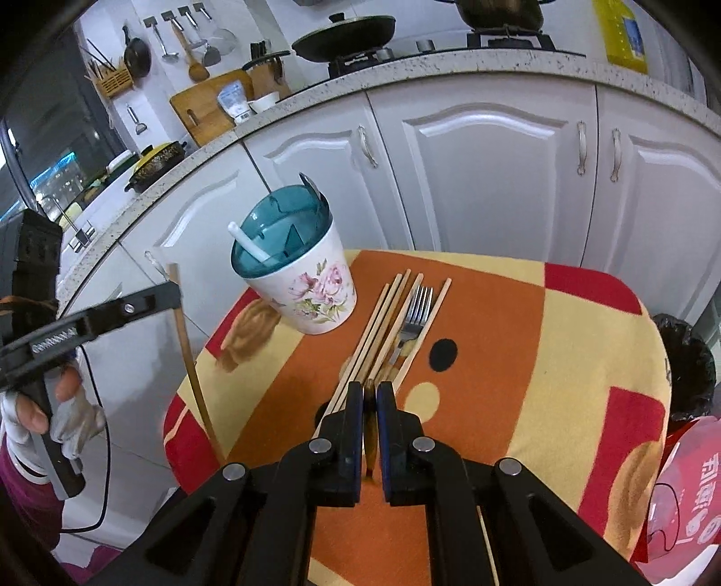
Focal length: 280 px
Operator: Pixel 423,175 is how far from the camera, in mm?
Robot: 544
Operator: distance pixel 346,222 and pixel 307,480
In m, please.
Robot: 0.798
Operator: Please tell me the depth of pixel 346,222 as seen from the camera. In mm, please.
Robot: 789
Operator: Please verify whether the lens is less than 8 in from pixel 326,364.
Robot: No.
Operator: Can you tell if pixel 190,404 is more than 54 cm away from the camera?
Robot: No.
